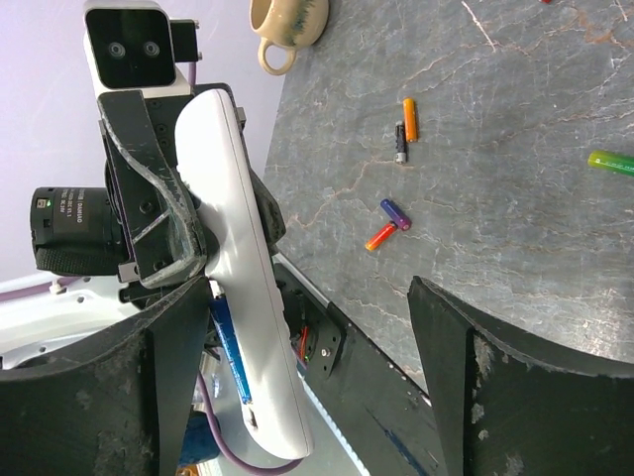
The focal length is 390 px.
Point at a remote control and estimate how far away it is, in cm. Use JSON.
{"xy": [236, 278], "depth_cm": 13.7}
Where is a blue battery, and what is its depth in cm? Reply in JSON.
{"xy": [393, 212], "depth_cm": 38.2}
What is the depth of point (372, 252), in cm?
41.8
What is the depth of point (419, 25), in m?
0.38
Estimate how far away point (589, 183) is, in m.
0.24
